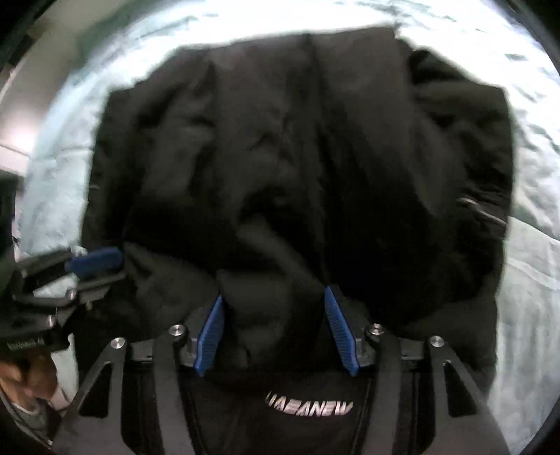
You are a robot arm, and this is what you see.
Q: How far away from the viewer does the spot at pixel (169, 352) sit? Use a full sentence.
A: The range from the camera to the spot at pixel (169, 352) is 62 mm.
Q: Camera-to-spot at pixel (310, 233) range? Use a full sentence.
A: The distance between the camera and the spot at pixel (310, 233) comes out to 121 mm.
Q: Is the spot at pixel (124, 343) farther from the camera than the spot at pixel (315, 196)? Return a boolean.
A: false
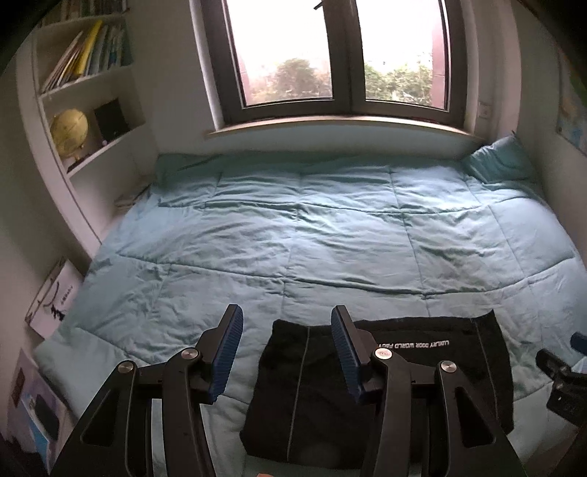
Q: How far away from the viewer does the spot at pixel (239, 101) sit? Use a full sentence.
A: The range from the camera to the spot at pixel (239, 101) is 892 mm.
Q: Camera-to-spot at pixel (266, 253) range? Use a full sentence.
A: The distance between the camera and the spot at pixel (266, 253) comes out to 637 mm.
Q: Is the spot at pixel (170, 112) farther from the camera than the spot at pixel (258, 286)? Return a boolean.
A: true
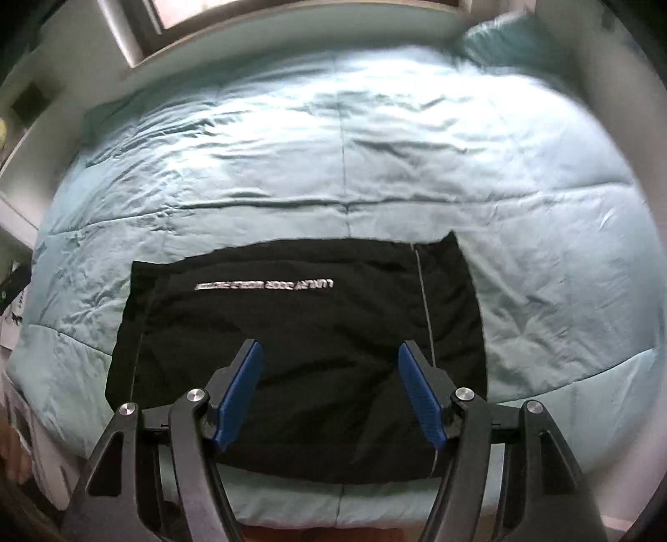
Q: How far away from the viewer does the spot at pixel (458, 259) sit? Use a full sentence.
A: The range from the camera to the spot at pixel (458, 259) is 270 mm.
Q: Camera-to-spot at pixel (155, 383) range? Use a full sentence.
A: The distance between the camera and the spot at pixel (155, 383) comes out to 235 mm.
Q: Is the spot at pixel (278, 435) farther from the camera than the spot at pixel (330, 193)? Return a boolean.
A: false
